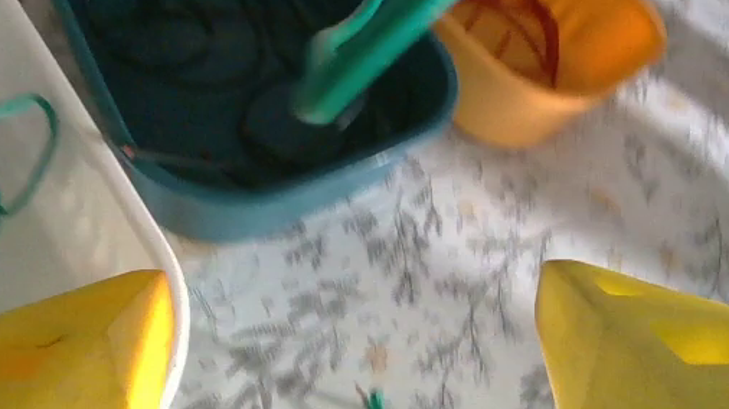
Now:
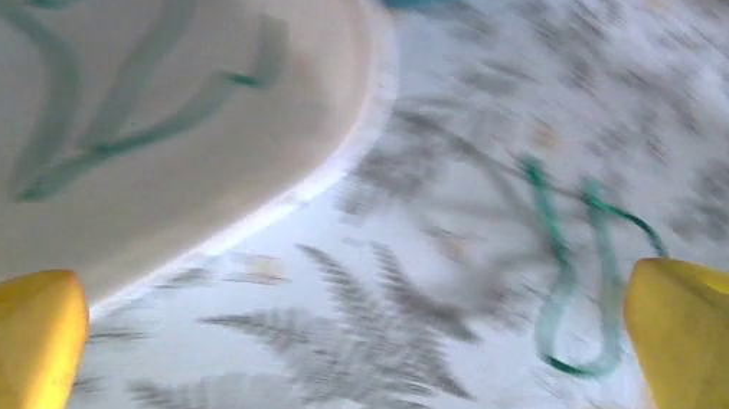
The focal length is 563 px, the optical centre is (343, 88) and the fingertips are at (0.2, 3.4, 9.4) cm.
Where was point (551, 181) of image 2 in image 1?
[384, 405]
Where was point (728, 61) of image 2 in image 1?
[534, 258]
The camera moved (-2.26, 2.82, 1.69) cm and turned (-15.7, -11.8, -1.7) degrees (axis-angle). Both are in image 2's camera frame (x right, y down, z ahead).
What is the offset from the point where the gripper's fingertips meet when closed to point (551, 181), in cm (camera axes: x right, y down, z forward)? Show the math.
Match in image 1: (384, 405)
Lens distortion: small
With the camera's turn undone = (384, 405) rotated by (15.7, 11.8, 1.7) degrees = (487, 234)
Shift in x = 487 − 551 = -64 px
Pixels from centre = 487 − 343 = 144 px
Depth = (focal length × move right − pixels from centre × move ahead) / shift = (563 × (-2.26) − 144 × 1.69) / (-64) = (-1272.38 − 243.36) / (-64) = -1515.74 / (-64) = 23.7 cm
Right of the camera = (x − centre x) × depth / focal length = (551 − 343) × 23.7 / 563 = 8.8 cm
Down from the camera = (y − centre y) × depth / focal length = (181 − 88) × 23.7 / 563 = 3.9 cm
From the fingertips = (right, down, depth) − fingertips = (8.8, 3.9, 23.7) − (0.2, 3.4, 9.4) = (8.6, 0.5, 14.3) cm
Between the fingers? no
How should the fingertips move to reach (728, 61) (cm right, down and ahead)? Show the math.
Match in image 1: (534, 258)
Lens distortion: small
With the camera's turn undone = (534, 258) rotated by (15.7, 11.8, 1.7) degrees = (659, 114)
Shift in x = 659 − 728 = -69 px
Pixels from centre = 659 − 343 = 316 px
Depth = (focal length × move right − pixels from centre × move ahead) / shift = (563 × (-2.26) − 316 × 1.69) / (-69) = (-1272.38 − 534.04) / (-69) = -1806.42 / (-69) = 26.2 cm
Right of the camera ≈ 18.2 cm
Down from the camera ≈ -1.3 cm
From the fingertips = (right, down, depth) − fingertips = (18.2, -1.3, 26.2) − (0.2, 3.4, 9.4) = (18.0, -4.7, 16.8) cm
Between the fingers? no
